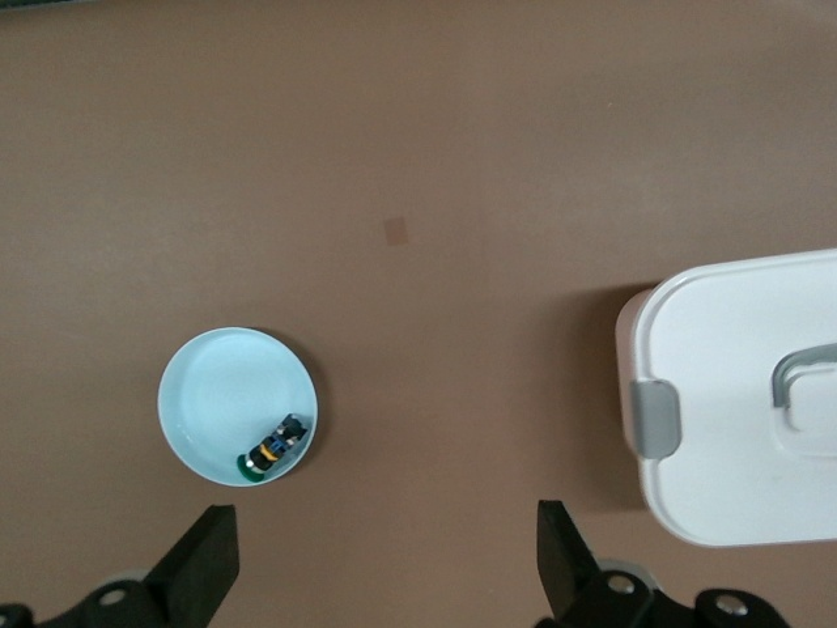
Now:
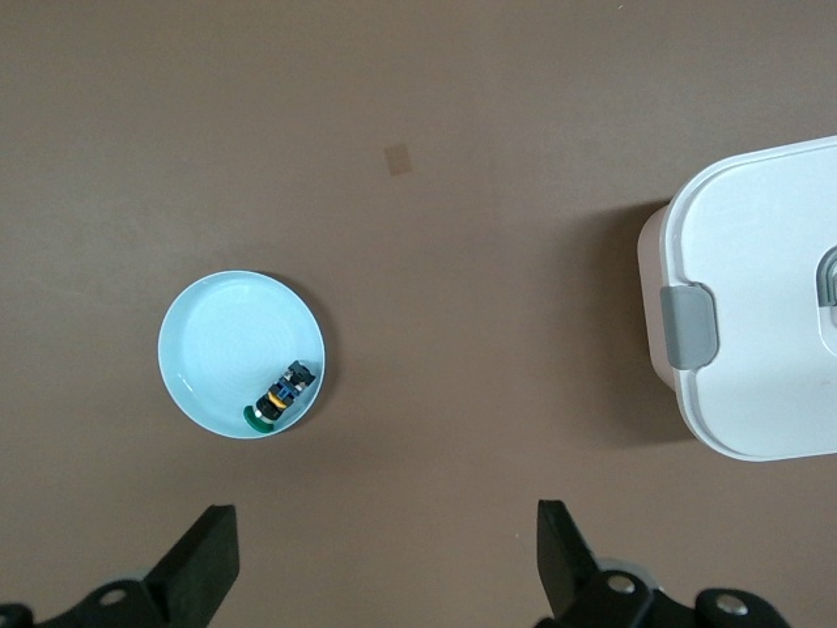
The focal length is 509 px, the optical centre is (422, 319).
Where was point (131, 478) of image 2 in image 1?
[123, 516]
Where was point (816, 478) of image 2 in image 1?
[776, 551]
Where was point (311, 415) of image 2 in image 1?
[301, 466]
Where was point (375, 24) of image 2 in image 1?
[382, 106]
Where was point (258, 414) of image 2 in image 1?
[250, 464]
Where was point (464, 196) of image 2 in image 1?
[457, 270]
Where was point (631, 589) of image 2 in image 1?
on the gripper
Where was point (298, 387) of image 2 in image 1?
[290, 442]
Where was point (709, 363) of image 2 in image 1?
[671, 454]
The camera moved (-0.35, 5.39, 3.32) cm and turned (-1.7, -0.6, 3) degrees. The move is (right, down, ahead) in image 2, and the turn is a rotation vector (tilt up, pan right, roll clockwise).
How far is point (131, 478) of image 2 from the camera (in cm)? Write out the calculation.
Match in image 1: (123, 516)
Lens distortion: small
Without the rotation = (123, 516) rotated by (1.7, 0.6, -3) degrees = (144, 513)
Parallax in y = 513 - 478 = 35 px
Pixels from centre = 513 - 319 = 194 px
Depth = (focal length × move down - pixels from centre × move ahead) / parallax = (509 × 5.39 - 194 × 3.32) / 35 = (2743.51 - 644.08) / 35 = 2099.43 / 35 = 60.0 cm
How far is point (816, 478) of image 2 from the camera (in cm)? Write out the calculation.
Match in image 1: (776, 551)
Lens distortion: small
Without the rotation = (776, 551) rotated by (1.7, 0.6, -3) degrees = (791, 516)
Parallax in y = 516 - 478 = 38 px
Pixels from centre = 516 - 319 = 197 px
Depth = (focal length × move down - pixels from centre × move ahead) / parallax = (509 × 5.39 - 197 × 3.32) / 38 = (2743.51 - 654.04) / 38 = 2089.47 / 38 = 55.0 cm
